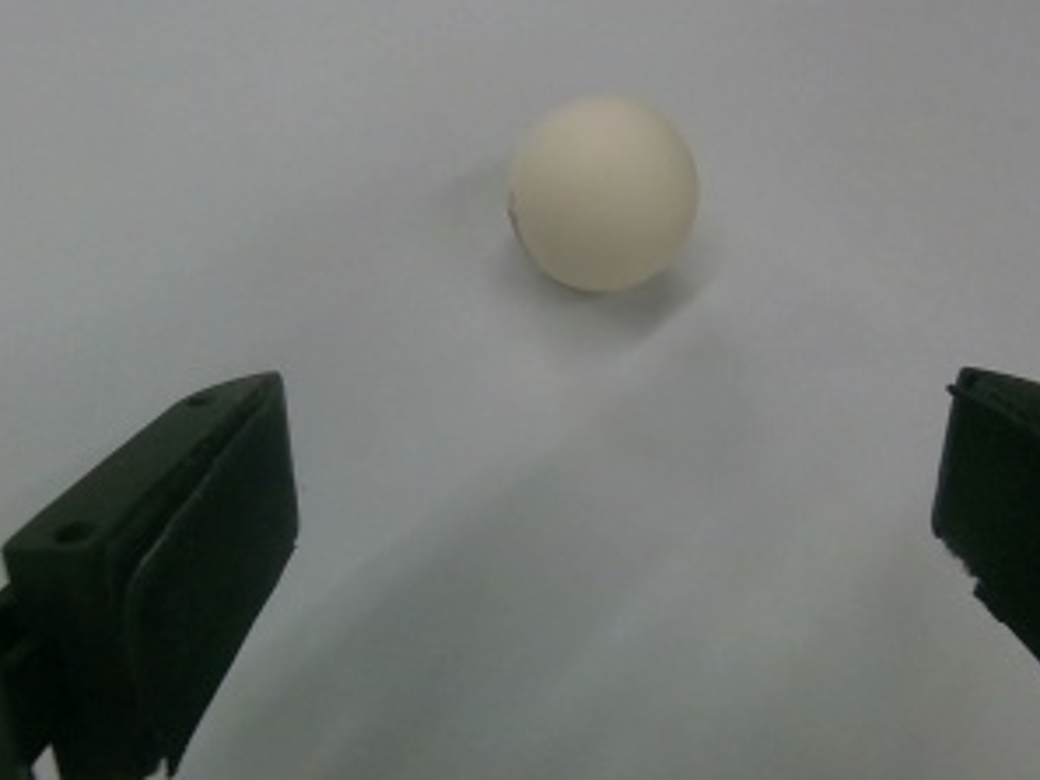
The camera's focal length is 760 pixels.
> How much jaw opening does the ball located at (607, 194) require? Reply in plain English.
Roughly 0.038 m.
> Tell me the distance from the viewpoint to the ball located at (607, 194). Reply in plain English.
Maybe 0.146 m.
